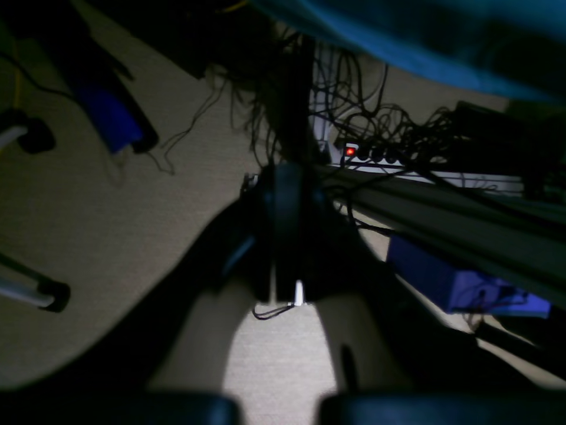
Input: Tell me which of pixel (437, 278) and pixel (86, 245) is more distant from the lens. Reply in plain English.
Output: Pixel (86, 245), by depth.
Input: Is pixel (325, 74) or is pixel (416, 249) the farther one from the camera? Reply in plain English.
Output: It would be pixel (325, 74).
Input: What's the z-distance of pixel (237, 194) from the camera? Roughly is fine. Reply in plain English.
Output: The camera is 893 millimetres from pixel (237, 194).
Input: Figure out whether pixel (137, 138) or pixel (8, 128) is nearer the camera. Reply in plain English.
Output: Pixel (137, 138) is closer to the camera.
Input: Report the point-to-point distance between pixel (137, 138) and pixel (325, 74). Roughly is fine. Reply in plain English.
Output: Around 743 millimetres.
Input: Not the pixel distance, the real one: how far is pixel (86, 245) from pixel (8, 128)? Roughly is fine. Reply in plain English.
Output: Close to 318 millimetres.
